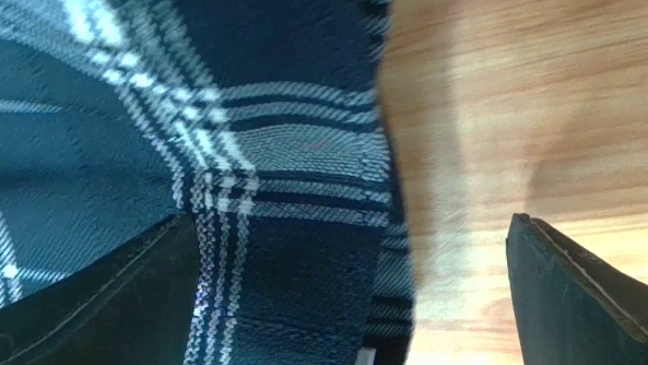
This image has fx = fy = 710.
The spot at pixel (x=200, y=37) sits 14 centimeters from the camera.
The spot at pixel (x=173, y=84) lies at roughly 15 centimeters from the camera.
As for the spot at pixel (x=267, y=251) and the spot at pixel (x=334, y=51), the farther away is the spot at pixel (x=267, y=251).
